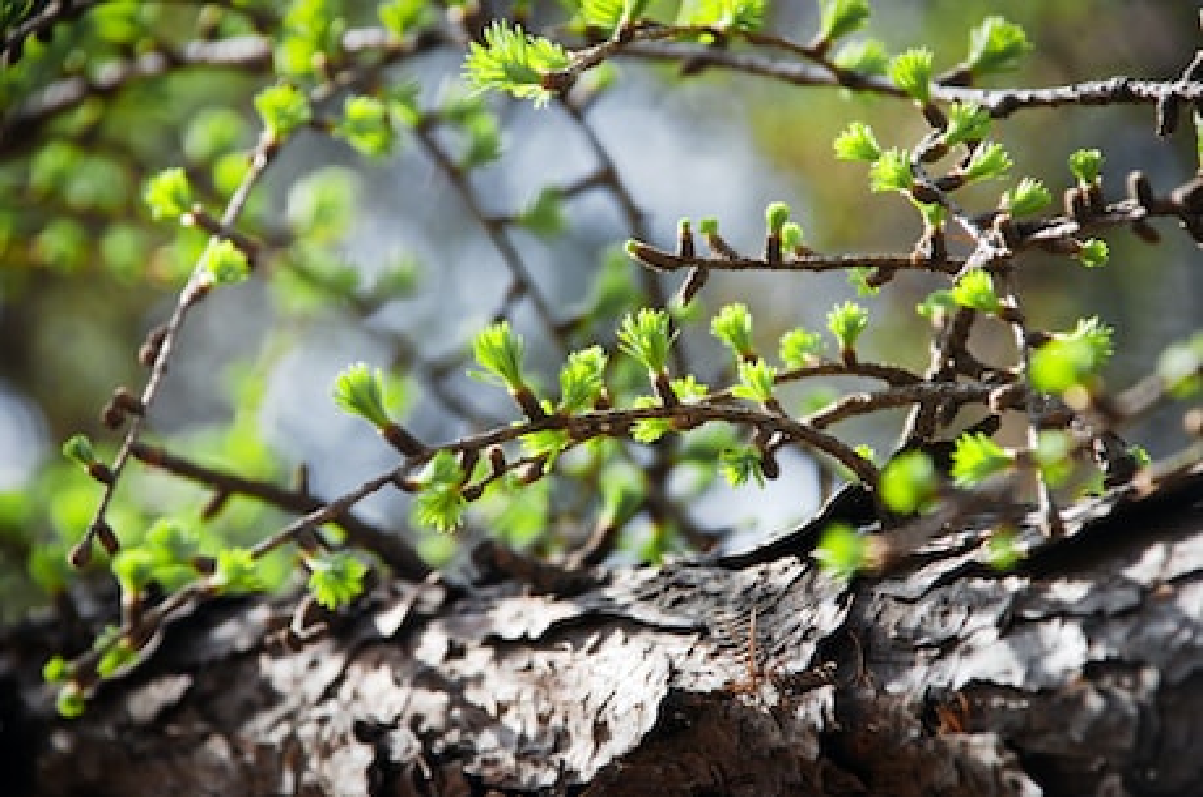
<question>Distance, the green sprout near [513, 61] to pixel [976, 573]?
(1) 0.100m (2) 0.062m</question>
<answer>1</answer>
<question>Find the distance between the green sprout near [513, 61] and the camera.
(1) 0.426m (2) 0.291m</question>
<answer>2</answer>
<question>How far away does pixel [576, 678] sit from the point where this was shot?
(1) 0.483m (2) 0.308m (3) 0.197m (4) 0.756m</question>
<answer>2</answer>
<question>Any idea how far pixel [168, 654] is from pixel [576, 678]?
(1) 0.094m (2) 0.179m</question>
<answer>1</answer>
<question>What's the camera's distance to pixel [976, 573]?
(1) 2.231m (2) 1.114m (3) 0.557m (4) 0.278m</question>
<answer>4</answer>
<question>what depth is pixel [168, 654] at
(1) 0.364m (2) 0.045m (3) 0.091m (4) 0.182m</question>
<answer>1</answer>
